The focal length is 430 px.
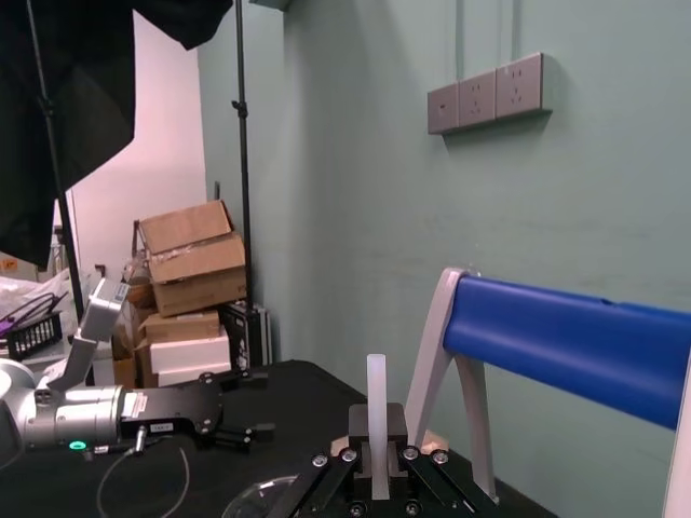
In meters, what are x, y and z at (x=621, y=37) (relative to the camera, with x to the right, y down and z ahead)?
(0.389, -0.328, 0.603)

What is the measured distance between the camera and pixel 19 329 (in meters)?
1.087

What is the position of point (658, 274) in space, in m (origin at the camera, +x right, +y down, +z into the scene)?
(0.430, 0.012, 0.588)

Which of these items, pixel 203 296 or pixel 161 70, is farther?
pixel 161 70

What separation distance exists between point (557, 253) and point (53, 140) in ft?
3.913

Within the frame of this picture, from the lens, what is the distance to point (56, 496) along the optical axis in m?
0.493

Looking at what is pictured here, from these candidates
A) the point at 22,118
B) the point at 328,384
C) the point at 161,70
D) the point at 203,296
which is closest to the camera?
the point at 328,384

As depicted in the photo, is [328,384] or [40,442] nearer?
[40,442]

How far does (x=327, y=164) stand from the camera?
1334 millimetres

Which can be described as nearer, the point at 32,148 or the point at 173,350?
the point at 32,148

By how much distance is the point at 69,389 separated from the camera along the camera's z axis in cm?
39.4

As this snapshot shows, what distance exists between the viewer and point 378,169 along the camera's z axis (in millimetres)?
1115

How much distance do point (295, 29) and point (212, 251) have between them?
932 millimetres

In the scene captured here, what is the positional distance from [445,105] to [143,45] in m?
2.229

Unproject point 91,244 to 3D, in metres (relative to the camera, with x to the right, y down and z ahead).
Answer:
(-1.434, -0.119, 2.341)

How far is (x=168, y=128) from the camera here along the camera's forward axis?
2471 mm

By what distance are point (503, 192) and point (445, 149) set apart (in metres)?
0.180

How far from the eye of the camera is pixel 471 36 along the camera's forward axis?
822 mm

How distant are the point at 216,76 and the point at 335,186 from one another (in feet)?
4.569

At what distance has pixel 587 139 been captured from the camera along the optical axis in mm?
654

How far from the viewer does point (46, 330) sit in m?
1.223

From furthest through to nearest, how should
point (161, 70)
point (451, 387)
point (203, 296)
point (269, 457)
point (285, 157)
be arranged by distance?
point (161, 70), point (203, 296), point (285, 157), point (451, 387), point (269, 457)

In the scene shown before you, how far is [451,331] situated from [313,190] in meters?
1.111
